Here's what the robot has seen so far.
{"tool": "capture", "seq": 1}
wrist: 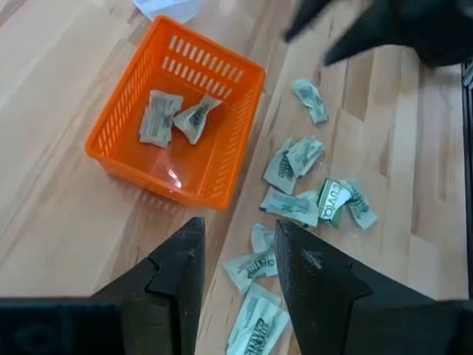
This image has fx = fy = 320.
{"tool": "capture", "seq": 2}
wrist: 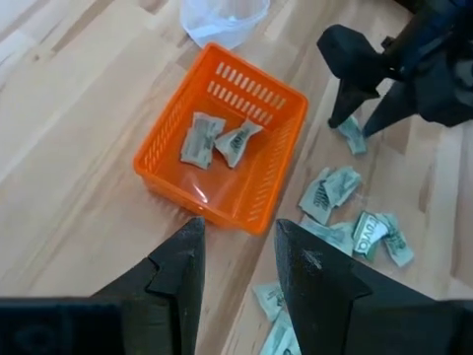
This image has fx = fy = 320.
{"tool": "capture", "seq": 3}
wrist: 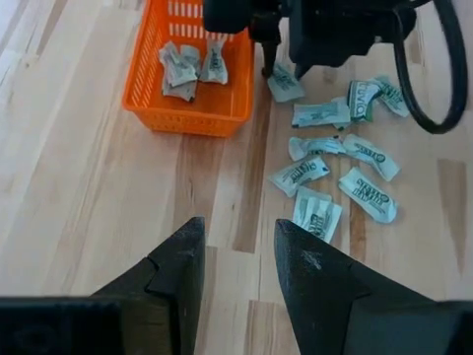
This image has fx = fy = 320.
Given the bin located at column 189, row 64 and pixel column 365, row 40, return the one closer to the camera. pixel column 365, row 40
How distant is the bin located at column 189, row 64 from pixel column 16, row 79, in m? ~0.188 m
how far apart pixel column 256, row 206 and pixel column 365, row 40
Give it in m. ~0.162 m
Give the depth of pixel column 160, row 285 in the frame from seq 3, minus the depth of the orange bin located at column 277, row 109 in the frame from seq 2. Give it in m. -0.264 m
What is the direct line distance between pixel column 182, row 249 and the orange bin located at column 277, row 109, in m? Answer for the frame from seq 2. ~0.266 m
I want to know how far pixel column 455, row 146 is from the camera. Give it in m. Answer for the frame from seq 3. ~0.354 m
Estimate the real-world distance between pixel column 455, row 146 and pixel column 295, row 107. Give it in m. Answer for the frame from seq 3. ~0.176 m
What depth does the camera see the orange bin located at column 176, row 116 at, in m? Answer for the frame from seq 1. ~0.305 m
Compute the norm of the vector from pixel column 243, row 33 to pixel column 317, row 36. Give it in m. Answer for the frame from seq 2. ~0.147 m
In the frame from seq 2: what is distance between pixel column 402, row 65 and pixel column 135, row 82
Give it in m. ~0.261 m
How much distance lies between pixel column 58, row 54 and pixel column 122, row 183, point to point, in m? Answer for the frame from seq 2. ~0.143 m
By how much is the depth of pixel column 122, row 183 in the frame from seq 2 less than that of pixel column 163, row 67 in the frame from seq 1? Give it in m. 0.041 m
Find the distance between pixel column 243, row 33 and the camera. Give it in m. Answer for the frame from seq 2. ~0.349 m
